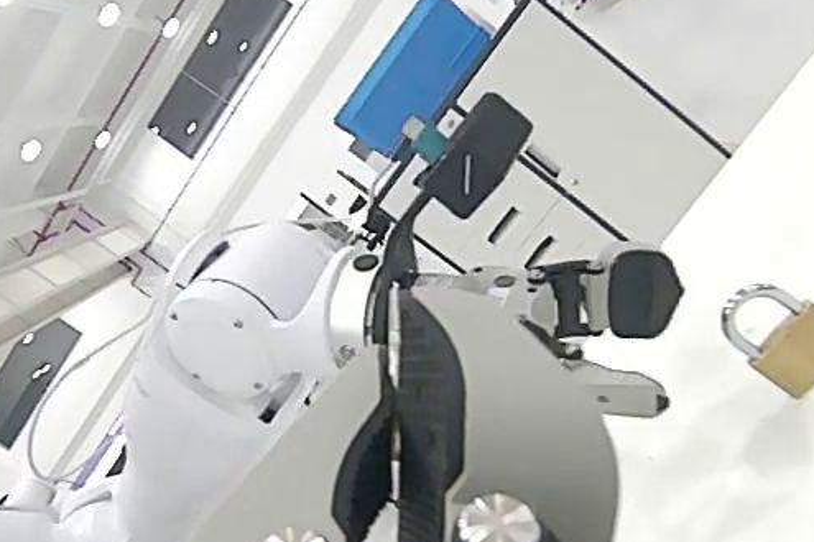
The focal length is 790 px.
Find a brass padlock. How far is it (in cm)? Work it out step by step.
Position in the image: (798, 355)
Edges: (756, 369), (805, 301)
Apparent size = √((805 − 756)² + (369 − 301)²) = 84 px
Real size ≈ 4.2 cm
Distance = focal length × real size / apparent size = 790 × 4.2 / 84 = 39.5 cm
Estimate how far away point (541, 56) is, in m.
2.202
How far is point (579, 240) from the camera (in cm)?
230.8
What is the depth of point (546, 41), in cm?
219.1
